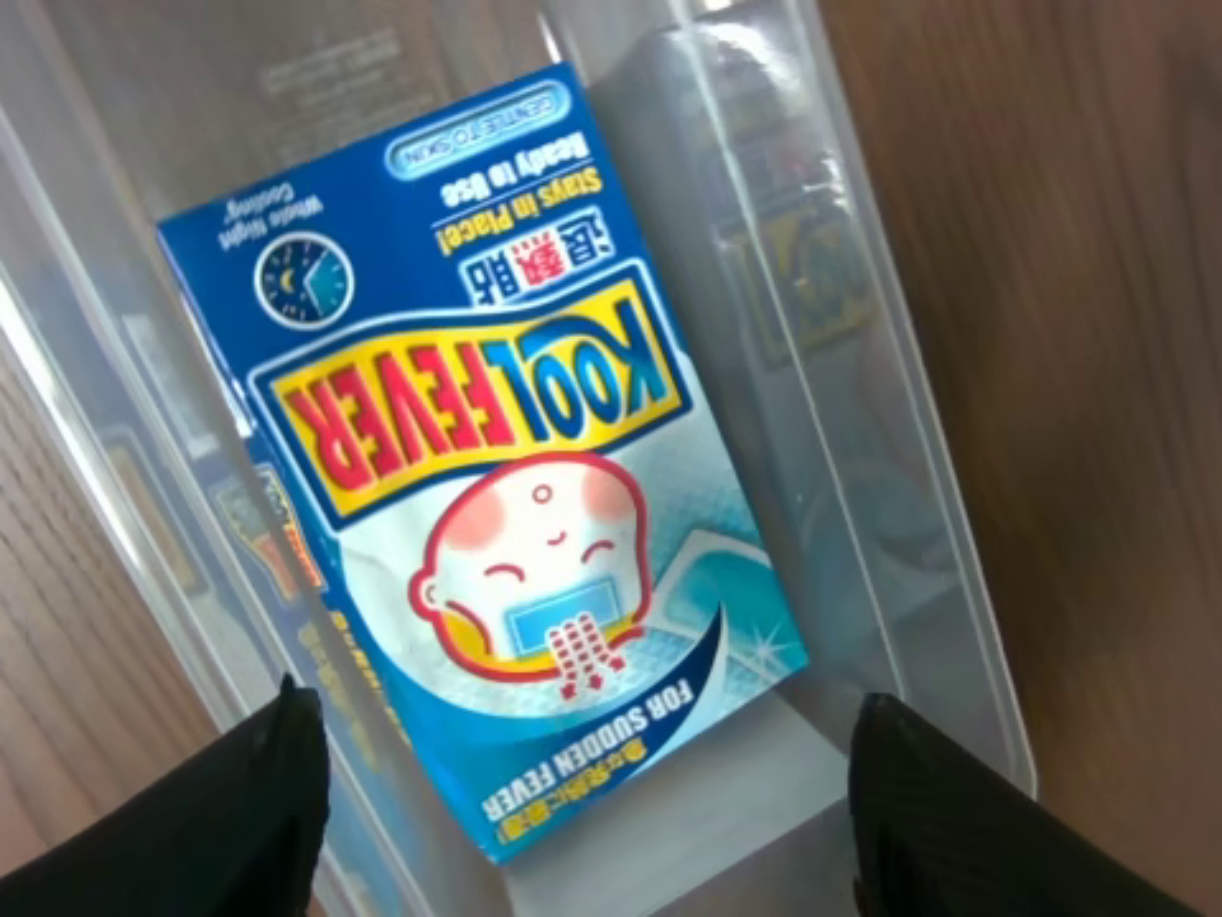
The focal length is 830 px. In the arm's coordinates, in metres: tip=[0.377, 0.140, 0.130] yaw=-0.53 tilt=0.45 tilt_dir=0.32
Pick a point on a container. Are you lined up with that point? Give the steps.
Container: pixel (77, 113)
Spot straight below the gripper: (452, 561)
Offset right in the image: about -0.082 m
Offset up in the image: about 0.105 m
Image right, in the arm's axes = (cos(yaw), sin(yaw)) = (cos(-0.53), sin(-0.53)) = (0.863, -0.506)
Image up, in the arm's axes = (-sin(yaw), cos(yaw)) = (0.506, 0.863)
Move = offset right * image right + offset up * image up = -0.082 * (0.863, -0.506) + 0.105 * (0.506, 0.863) = (-0.018, 0.132) m
New position = tip + move = (0.377, 0.140) + (-0.018, 0.132) = (0.359, 0.272) m
Length of the move = sqrt((-0.018)^2 + 0.132^2) = 0.133 m
Lined up (within 0.02 m)? 0.133 >= 0.02, so no
